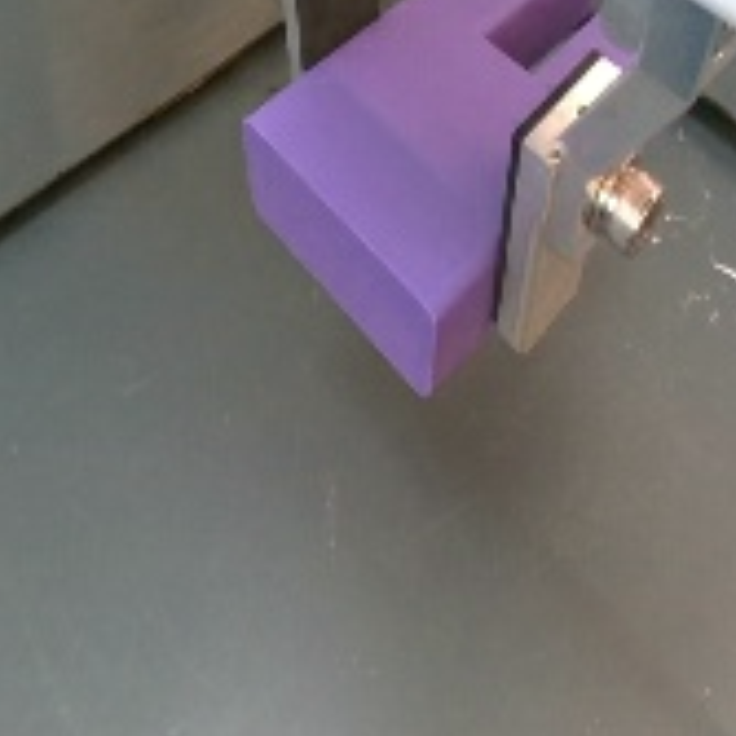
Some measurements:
- pixel <253, 103> compared to pixel <438, 328>, nearer: Pixel <438, 328>
- pixel <390, 522> depth: 19cm
- measured distance pixel <464, 544> to pixel <394, 187>: 9cm
- sensor-to-pixel <310, 209> distance: 13cm
- pixel <566, 553> distance from viewpoint: 18cm
